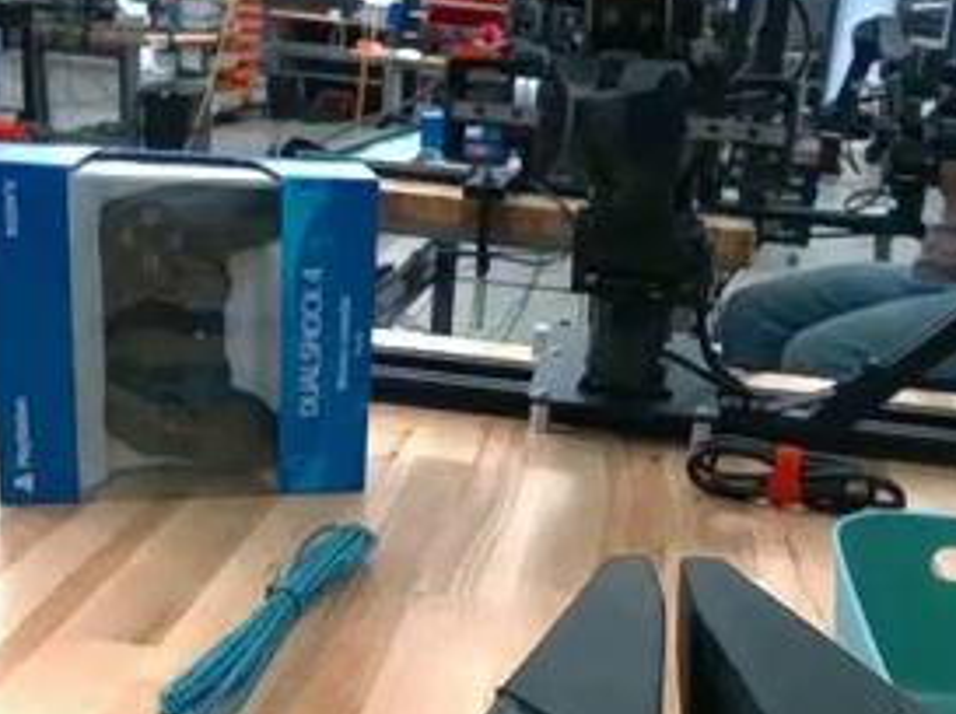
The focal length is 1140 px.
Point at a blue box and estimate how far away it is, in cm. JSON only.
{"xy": [176, 264], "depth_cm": 55.0}
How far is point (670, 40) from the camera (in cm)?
60.7
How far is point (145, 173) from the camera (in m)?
0.530
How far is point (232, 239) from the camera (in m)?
0.556
